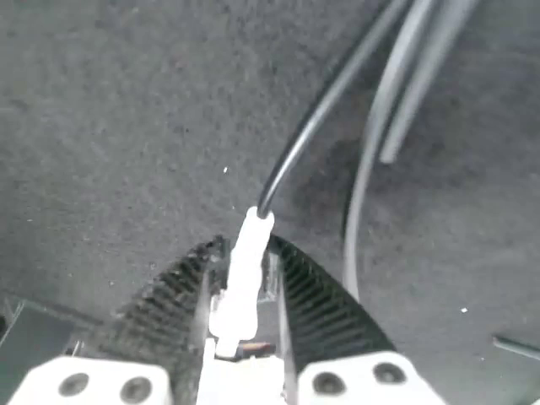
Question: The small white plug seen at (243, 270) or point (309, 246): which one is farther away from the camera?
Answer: point (309, 246)

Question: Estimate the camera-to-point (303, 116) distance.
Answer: 11.8 centimetres

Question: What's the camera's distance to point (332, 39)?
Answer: 10.2 centimetres

